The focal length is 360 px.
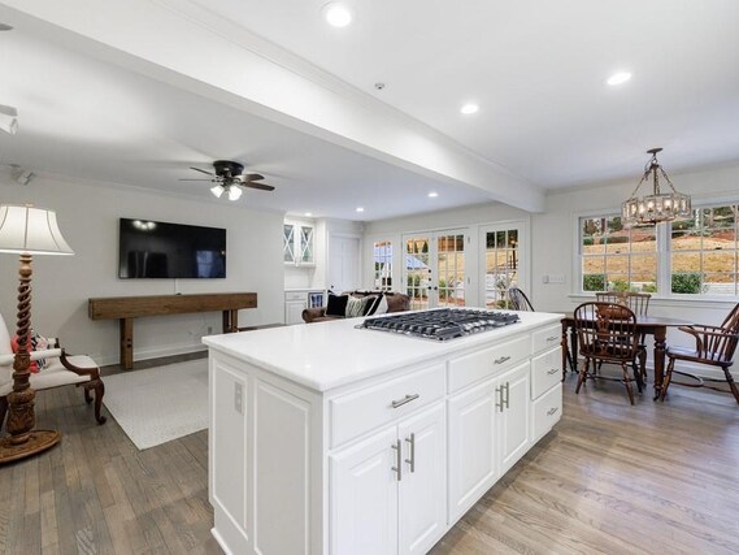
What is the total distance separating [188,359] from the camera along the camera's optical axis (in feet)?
15.9

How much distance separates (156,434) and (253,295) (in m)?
3.19

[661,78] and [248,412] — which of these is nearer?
[248,412]

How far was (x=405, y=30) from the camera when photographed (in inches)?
71.7

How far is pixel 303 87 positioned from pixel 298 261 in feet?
18.0

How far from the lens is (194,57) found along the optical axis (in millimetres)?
1646

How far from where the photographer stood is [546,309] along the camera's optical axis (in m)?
5.37

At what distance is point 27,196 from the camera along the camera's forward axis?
402 cm

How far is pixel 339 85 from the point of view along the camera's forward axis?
2.28 m

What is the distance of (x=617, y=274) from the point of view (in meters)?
4.73

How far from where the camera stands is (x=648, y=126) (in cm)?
301

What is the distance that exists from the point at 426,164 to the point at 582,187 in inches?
121

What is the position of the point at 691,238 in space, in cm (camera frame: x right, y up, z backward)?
(376, 46, -425)

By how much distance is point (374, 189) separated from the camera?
498 cm

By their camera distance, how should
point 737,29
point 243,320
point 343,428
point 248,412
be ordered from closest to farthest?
point 343,428 < point 248,412 < point 737,29 < point 243,320

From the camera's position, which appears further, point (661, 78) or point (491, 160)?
point (491, 160)

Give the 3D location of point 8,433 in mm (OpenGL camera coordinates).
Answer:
(-2498, -1077, -2407)

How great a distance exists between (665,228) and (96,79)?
18.7 ft

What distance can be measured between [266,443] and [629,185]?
525 cm

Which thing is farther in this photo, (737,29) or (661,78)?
(661,78)

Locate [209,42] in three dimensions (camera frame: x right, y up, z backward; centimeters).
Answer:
(-77, 114, -170)

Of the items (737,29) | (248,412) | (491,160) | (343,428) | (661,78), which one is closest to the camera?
(343,428)

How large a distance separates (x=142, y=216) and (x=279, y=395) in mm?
4825
